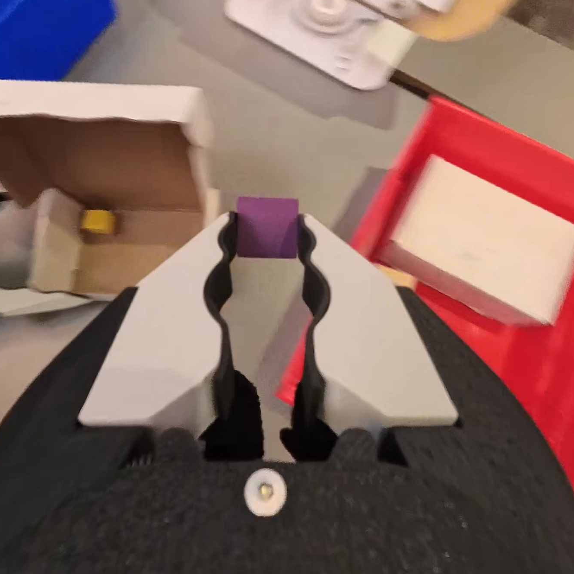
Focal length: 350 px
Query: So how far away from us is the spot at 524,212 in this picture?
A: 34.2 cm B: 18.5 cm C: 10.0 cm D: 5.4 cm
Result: A
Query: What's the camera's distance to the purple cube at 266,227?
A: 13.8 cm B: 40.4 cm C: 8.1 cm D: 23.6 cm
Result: A
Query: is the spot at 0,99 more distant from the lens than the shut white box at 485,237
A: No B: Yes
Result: A
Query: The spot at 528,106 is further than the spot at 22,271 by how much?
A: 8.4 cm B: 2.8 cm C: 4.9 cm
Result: A
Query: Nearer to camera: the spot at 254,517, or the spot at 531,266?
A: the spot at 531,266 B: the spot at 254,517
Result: B
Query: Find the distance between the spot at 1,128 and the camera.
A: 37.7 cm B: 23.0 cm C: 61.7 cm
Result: B
